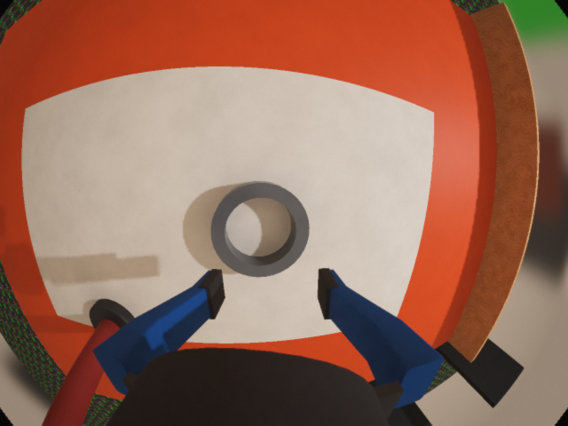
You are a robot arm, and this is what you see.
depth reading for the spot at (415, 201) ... 0.284 m.
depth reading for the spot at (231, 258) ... 0.223 m.
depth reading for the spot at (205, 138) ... 0.211 m.
